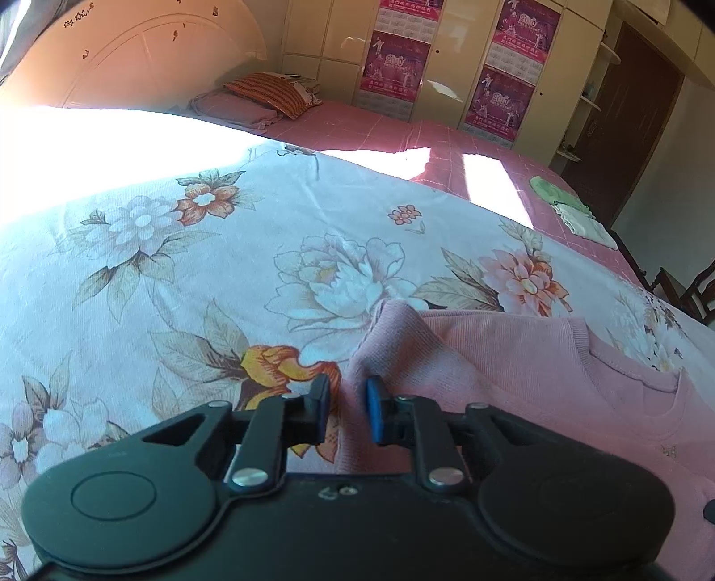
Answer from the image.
- deeper object, the spot at 502,342 vs the pillow near 273,92: pillow near 273,92
- the spot at 302,457 depth (from camera) (metres): 0.13
- depth at the spot at 401,34 (metres): 1.63
- estimated depth of the spot at 374,158 (metres): 1.07
- farther from viewpoint the spot at 457,323 vs the spot at 632,251: spot at 632,251
